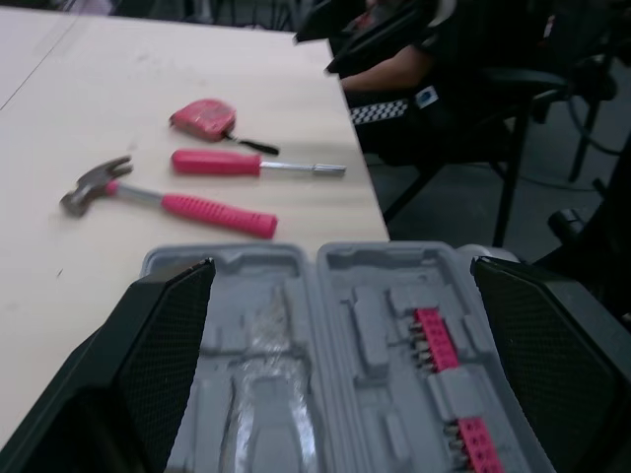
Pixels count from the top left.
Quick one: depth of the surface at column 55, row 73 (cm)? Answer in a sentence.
The z-distance from the camera to the surface at column 55, row 73 is 50.1 centimeters.

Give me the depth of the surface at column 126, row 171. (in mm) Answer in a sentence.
The z-distance from the camera to the surface at column 126, row 171 is 375 millimeters.

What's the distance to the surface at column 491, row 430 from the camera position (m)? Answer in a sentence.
Measured from the camera, the surface at column 491, row 430 is 0.235 meters away.

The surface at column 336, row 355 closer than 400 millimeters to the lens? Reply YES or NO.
YES

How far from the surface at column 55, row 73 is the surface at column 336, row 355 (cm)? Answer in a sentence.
The distance from the surface at column 336, row 355 to the surface at column 55, row 73 is 51.7 centimeters.

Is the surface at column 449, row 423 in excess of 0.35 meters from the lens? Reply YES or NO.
NO

